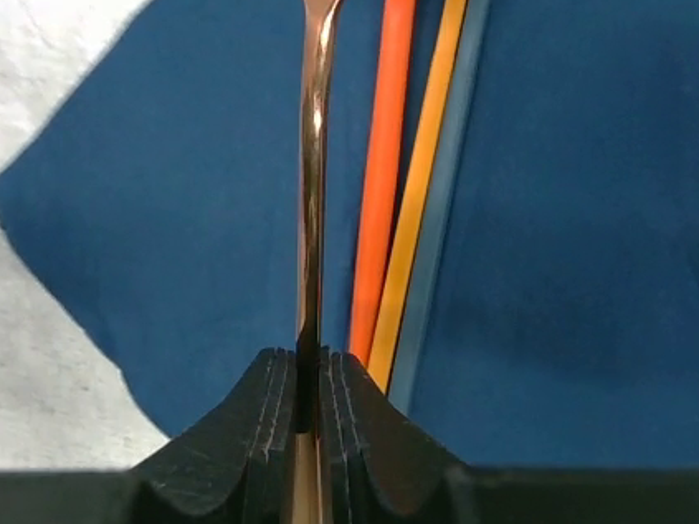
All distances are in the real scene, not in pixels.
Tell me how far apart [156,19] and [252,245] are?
71 millimetres

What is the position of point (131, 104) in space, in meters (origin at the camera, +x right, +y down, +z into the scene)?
(-0.066, -0.047, 0.193)

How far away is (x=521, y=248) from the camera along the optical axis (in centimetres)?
17.9

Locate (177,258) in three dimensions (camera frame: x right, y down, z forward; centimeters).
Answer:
(-5.5, -0.1, 20.4)

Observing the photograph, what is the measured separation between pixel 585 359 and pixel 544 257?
0.032 metres

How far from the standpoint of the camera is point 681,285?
0.565 ft

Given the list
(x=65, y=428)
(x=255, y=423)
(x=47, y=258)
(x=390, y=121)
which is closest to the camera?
(x=255, y=423)

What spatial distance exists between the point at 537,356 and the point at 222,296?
96 millimetres

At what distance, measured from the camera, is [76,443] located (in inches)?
9.36

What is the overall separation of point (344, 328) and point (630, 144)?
92mm

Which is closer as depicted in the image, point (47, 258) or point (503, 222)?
point (503, 222)

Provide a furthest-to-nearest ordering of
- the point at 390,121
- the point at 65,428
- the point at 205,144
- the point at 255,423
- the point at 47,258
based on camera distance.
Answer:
1. the point at 65,428
2. the point at 47,258
3. the point at 205,144
4. the point at 390,121
5. the point at 255,423

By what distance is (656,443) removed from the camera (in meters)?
0.186

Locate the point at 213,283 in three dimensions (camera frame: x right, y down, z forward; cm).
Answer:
(-4.3, 0.7, 20.3)

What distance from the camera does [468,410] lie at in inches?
7.67

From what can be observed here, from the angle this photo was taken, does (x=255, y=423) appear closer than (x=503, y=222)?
Yes

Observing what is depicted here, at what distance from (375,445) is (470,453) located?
0.121 metres

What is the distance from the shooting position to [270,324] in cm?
20.2

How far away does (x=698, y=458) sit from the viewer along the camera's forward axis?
0.605 feet

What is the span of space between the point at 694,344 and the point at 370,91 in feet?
0.357

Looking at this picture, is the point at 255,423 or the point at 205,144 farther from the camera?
the point at 205,144

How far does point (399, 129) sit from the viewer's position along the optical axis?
0.565 feet

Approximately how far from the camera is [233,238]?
197 millimetres
